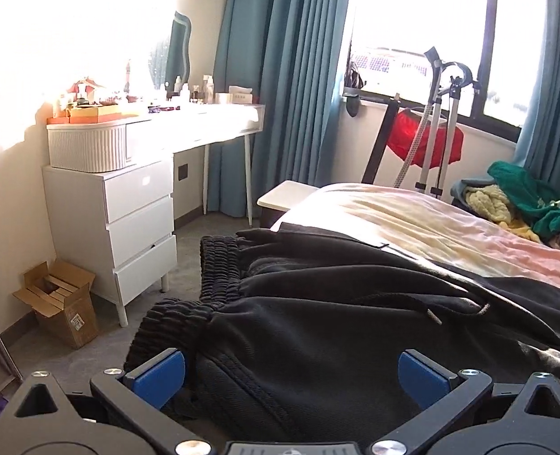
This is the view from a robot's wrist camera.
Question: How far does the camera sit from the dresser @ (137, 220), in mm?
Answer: Roughly 1141 millimeters.

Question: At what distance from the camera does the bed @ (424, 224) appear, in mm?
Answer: Roughly 675 millimeters.

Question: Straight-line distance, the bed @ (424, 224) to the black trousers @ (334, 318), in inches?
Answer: Around 18.9 inches.

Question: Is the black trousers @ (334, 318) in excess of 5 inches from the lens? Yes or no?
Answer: Yes

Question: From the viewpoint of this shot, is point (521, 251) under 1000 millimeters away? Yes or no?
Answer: Yes

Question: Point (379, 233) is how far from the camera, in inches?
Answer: Roughly 24.1 inches from the viewpoint.

